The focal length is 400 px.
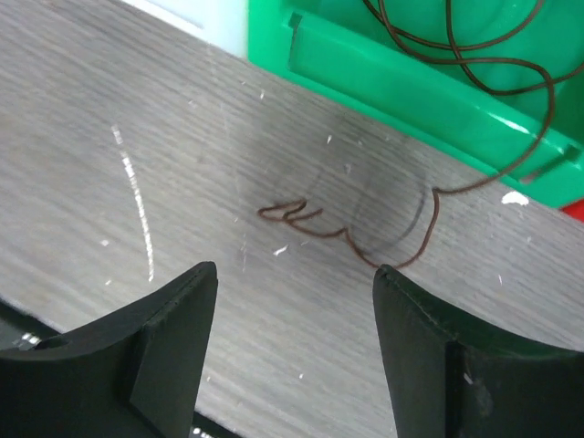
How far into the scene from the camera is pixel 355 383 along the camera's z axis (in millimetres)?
205

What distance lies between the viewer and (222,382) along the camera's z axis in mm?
221

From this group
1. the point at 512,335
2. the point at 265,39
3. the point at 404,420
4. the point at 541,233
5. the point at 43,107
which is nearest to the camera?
the point at 512,335

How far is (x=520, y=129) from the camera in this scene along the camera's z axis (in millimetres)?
117

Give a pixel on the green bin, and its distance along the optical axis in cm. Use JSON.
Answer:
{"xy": [429, 90], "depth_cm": 12.0}

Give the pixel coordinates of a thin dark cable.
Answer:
(436, 213)

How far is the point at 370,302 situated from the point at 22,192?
18.8 cm

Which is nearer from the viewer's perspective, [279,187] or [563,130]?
[563,130]

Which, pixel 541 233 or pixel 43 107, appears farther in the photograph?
pixel 43 107

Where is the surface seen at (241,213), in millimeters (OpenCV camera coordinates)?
(-24, -2, 189)

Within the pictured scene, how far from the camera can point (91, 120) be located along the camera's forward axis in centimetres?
18.9

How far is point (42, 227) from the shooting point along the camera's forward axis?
0.695 feet

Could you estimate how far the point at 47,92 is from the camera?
0.189 metres

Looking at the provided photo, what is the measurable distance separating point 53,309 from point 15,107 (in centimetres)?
11.2

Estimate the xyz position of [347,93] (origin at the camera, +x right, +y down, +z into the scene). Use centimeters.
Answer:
(1.9, -4.2, 13.3)

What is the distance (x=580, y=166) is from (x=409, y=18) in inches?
3.18

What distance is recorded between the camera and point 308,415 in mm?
217

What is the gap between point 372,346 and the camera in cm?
19.7

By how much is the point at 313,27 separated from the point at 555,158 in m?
0.084
